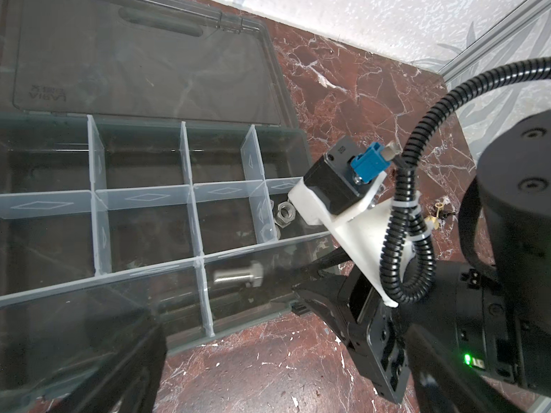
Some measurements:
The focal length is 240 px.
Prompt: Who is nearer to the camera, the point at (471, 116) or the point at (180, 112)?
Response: the point at (180, 112)

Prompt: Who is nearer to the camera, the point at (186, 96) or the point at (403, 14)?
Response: the point at (186, 96)

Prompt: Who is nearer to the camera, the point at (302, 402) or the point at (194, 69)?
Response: the point at (302, 402)

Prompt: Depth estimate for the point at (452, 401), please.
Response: 7.0 cm

